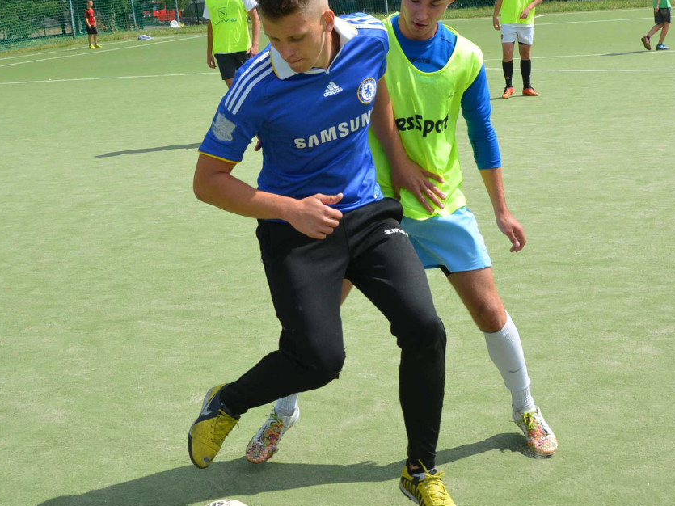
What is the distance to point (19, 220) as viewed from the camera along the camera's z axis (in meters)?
8.46

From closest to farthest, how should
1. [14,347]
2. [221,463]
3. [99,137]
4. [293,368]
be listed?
[293,368], [221,463], [14,347], [99,137]

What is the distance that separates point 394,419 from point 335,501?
2.32 ft

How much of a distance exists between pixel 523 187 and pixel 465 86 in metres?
4.78

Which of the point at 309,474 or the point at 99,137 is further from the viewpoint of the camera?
the point at 99,137

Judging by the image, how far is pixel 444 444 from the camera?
4007 mm

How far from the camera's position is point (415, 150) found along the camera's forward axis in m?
3.88

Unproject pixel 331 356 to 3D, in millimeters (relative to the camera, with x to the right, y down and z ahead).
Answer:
(-19, 358, 3327)

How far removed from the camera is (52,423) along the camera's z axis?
14.3 ft

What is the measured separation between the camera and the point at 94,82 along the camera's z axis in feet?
68.5

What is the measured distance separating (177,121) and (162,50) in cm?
1610

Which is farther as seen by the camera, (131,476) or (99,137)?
(99,137)

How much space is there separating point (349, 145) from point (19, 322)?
3.09 metres

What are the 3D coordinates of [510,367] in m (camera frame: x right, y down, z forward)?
(0.71, 0.47, 3.93)

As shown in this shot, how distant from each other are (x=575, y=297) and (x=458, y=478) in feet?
7.01

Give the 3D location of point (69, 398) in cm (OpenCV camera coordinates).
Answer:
(-128, 70, 462)

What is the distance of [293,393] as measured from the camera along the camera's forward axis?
3.50 meters

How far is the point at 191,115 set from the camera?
14643 millimetres

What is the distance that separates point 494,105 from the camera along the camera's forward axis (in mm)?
13728

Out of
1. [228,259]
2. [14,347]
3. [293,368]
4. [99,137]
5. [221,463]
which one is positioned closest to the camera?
[293,368]

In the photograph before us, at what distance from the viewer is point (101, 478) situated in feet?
12.6

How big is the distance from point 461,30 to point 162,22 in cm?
1781

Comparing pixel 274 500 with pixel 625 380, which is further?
pixel 625 380
